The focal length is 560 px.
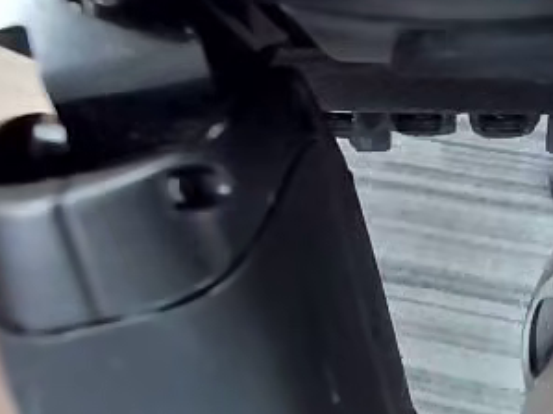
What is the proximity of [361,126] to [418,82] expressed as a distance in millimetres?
33

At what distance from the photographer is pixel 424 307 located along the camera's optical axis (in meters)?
0.56

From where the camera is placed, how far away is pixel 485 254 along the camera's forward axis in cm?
53.6

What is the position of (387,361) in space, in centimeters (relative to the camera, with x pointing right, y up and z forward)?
(1.4, -1.9, 6.8)

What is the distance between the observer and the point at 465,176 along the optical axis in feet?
1.79

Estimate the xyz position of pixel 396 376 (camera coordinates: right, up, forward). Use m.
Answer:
(0.015, -0.022, 0.071)

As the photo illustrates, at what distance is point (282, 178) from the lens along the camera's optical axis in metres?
0.06

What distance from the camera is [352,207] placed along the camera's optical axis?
6.7 cm

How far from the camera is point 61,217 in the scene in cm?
4.8

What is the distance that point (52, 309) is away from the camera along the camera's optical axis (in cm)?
5.1

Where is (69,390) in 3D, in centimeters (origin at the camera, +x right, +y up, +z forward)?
(-1.7, -1.6, 5.2)

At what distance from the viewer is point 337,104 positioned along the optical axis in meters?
0.08

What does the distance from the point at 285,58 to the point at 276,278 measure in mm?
26

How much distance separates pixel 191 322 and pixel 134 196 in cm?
1.1

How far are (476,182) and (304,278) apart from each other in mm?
525

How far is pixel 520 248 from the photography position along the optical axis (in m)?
0.52
